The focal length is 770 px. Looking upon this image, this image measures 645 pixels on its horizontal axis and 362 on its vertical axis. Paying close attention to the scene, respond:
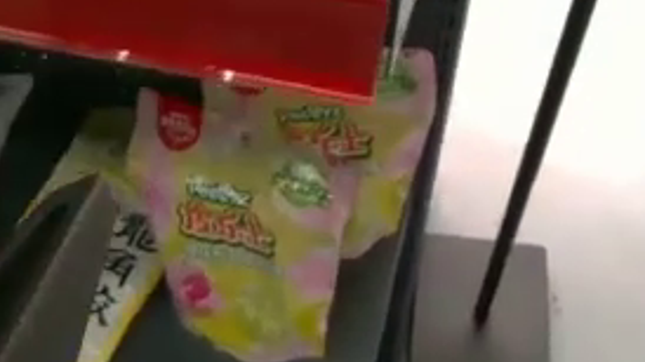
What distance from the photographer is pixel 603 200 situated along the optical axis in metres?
1.434

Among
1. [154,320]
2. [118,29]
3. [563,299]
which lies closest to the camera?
[118,29]

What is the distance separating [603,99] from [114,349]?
4.082 feet

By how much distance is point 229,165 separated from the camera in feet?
1.747

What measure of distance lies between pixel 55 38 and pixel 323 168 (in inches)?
10.82

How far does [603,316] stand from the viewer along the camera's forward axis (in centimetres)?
129.8

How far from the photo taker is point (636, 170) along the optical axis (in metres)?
1.476

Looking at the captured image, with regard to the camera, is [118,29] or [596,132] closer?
[118,29]

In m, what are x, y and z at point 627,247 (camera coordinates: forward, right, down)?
(1.375, 0.548, 0.122)

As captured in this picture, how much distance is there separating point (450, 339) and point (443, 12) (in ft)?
2.220

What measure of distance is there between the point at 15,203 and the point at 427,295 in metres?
0.688

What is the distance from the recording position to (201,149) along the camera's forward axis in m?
0.535

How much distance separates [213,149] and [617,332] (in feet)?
3.220

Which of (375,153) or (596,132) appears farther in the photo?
(596,132)

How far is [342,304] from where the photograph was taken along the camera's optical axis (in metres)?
0.655

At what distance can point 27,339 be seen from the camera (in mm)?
88

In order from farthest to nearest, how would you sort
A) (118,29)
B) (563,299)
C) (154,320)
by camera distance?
(563,299) > (154,320) > (118,29)

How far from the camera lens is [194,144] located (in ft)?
1.755

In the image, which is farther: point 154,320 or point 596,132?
point 596,132

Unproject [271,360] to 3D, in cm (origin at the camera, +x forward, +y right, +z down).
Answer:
(61.6, -4.1, 14.5)

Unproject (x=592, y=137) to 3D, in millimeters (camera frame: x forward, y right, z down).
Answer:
(1517, 529, -84)

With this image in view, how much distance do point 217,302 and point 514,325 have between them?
72.6cm

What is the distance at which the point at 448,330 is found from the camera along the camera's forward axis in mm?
1178
